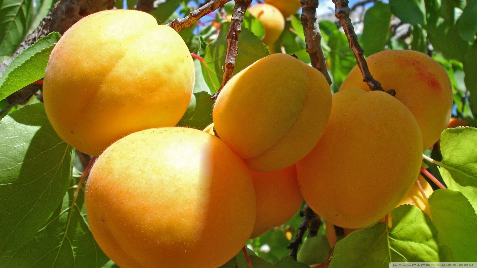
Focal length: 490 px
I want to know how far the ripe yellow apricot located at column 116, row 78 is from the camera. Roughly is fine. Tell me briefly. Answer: 15 cm, roughly.
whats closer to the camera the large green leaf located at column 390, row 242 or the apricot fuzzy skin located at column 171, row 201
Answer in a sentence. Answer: I'd say the apricot fuzzy skin.
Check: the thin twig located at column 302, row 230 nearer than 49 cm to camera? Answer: yes
